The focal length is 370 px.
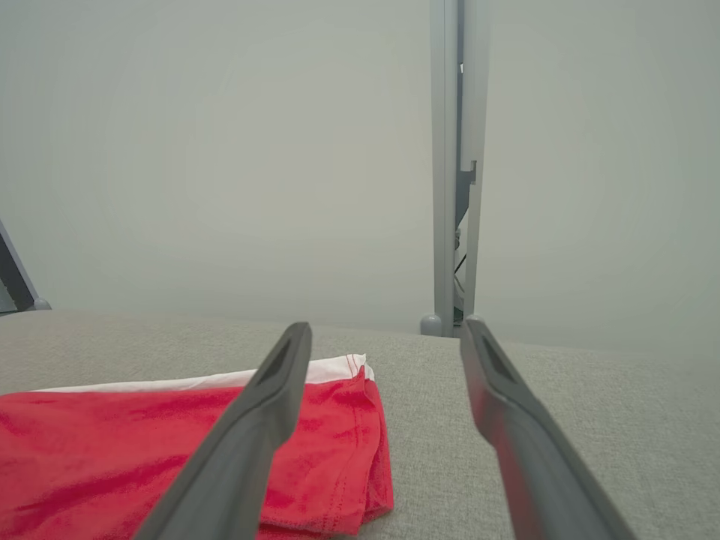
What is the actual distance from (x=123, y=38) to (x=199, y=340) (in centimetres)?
54.4

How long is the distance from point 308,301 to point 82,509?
0.543 metres

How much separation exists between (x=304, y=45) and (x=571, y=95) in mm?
375

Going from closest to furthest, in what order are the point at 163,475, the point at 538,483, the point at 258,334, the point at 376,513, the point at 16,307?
the point at 538,483 < the point at 376,513 < the point at 163,475 < the point at 258,334 < the point at 16,307

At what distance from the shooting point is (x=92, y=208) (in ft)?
2.555

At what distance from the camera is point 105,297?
870 millimetres

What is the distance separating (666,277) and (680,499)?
17.82 inches

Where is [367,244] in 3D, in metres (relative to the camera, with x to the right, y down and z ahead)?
(0.013, -0.044, 0.646)

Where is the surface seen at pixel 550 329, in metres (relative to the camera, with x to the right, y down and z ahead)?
(0.327, 0.102, 0.607)

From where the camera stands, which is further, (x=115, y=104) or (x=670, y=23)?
(x=115, y=104)

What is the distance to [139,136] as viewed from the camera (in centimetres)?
69.0

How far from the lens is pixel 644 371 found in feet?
0.953

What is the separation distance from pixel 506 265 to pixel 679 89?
0.307 meters

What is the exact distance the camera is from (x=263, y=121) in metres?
0.618

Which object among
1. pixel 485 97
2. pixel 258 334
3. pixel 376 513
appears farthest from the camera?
pixel 485 97

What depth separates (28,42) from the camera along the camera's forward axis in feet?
2.216

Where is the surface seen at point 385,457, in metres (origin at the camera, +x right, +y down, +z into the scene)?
(0.016, 0.117, 0.221)

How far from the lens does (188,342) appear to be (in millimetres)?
400

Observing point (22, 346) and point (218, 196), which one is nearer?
point (22, 346)

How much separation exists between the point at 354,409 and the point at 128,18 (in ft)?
2.320

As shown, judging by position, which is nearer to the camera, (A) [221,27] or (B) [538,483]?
(B) [538,483]

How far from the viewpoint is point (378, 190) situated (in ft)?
1.989

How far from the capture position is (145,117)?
0.672 meters
